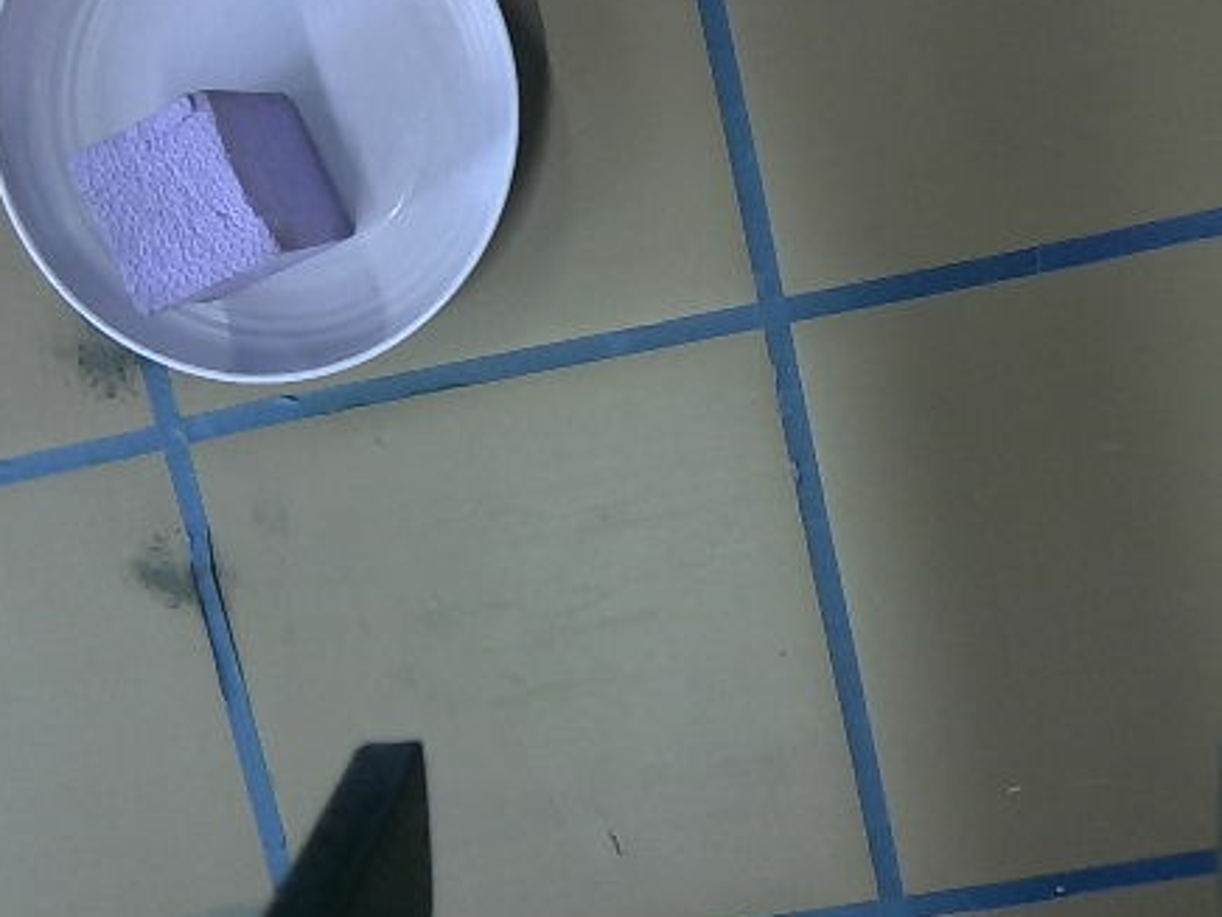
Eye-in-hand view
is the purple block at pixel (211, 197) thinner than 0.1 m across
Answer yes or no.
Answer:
Yes.
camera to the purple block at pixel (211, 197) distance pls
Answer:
42.0 cm.
